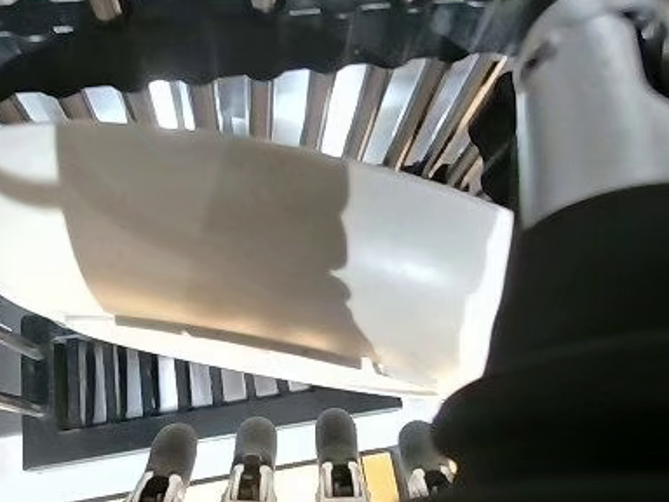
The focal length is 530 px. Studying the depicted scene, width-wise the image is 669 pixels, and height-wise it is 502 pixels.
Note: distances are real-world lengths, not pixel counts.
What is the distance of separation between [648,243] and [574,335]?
0.013 metres

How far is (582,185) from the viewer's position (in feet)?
0.222

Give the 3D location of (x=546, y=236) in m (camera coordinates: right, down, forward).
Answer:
(0.025, -0.002, 0.067)

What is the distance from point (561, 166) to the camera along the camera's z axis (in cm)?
7.1

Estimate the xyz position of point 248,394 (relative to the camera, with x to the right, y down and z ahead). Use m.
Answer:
(-0.050, 0.085, 0.303)

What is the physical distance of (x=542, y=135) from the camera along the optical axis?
7.5 centimetres

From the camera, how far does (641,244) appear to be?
60 mm

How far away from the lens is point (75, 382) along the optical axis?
0.272 metres

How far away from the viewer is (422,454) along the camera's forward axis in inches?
4.68

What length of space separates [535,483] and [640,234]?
1.14 inches

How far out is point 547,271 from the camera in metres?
0.063

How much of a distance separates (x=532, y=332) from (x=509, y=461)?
0.047 feet

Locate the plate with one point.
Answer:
(211, 258)

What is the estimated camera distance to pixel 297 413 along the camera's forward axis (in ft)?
0.981
